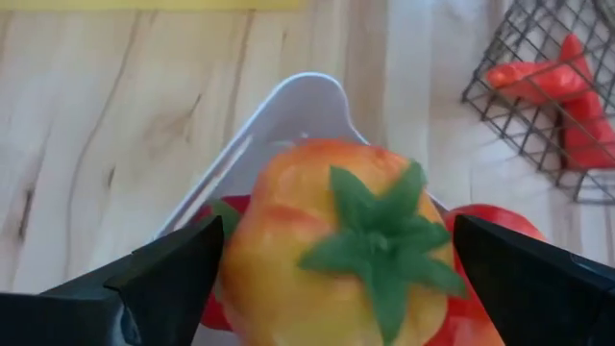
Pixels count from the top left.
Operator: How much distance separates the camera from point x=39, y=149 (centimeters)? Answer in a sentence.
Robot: The range from the camera to point x=39, y=149 is 17.3 centimeters.
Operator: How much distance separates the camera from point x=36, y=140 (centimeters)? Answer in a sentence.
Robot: The range from the camera to point x=36, y=140 is 17.3 centimeters.
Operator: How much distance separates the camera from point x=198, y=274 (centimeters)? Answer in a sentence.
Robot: The range from the camera to point x=198, y=274 is 8.8 centimeters.
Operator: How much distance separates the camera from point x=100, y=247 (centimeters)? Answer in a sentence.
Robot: The range from the camera to point x=100, y=247 is 17.4 centimeters.
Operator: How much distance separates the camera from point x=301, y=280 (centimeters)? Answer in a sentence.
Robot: The range from the camera to point x=301, y=280 is 8.2 centimeters.
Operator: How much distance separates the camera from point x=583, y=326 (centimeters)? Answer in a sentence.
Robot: The range from the camera to point x=583, y=326 is 6.2 centimeters.
